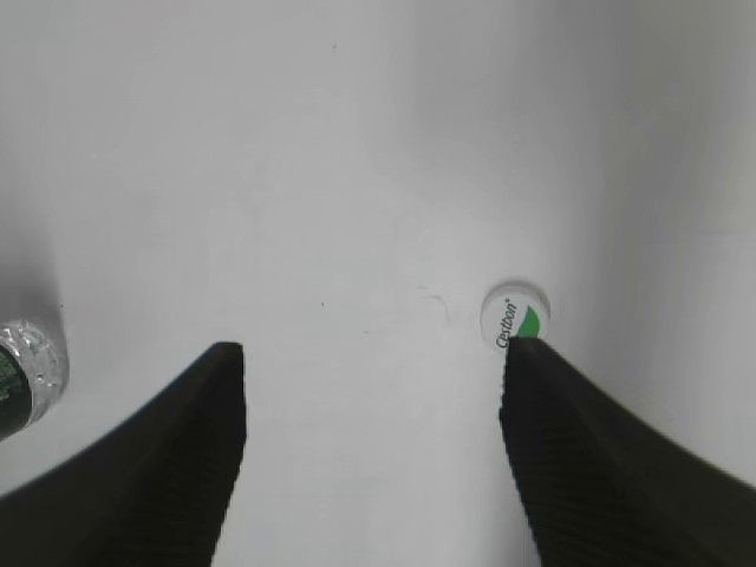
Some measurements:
Estimate the straight-line distance from the gripper tips to the bottle seen at (32, 363).
[A] 28.0 centimetres [B] 19.8 centimetres
Answer: A
